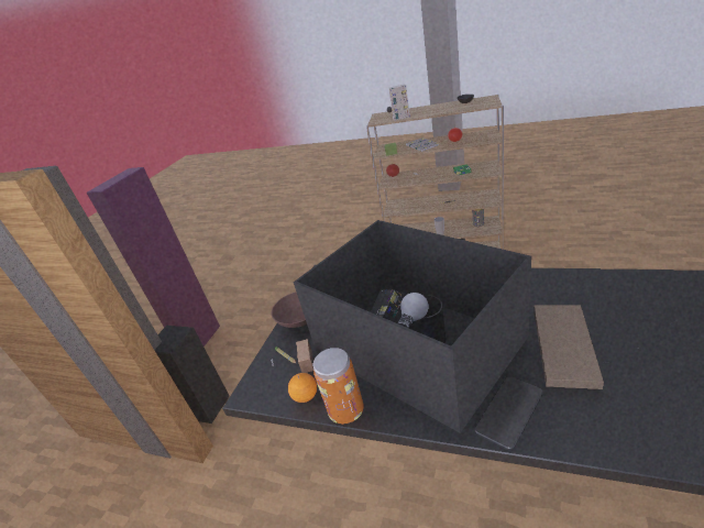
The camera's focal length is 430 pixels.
### depth from camera for the spot at pixel (x=73, y=471)
Measure in inches.
80.9

### Distance, the box near (x=567, y=348) to the bulb near (x=413, y=308), in inches?
13.1

### Depth to the bulb near (x=413, y=308), please. Measure in inches.
35.4

### The spot at pixel (x=21, y=488): how much farther than the spot at pixel (x=400, y=364), in inches?
47.5

### Is the spot at pixel (x=466, y=330) or the spot at pixel (x=303, y=333) the nearer one?
spot at pixel (x=466, y=330)

